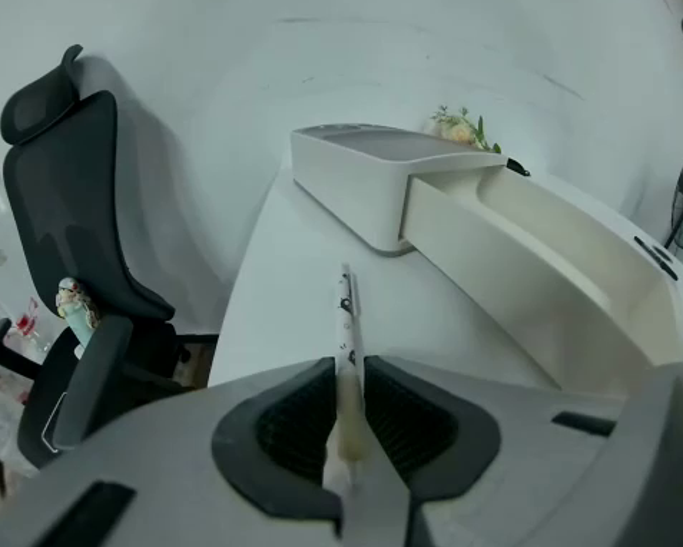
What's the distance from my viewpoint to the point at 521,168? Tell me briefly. The camera is 410 mm from the point at 521,168.
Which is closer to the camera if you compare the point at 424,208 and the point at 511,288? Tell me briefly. That would be the point at 511,288.
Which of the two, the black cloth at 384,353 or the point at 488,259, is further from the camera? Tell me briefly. I don't see the black cloth anywhere in the frame.
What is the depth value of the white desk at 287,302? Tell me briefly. It's 161 mm away.
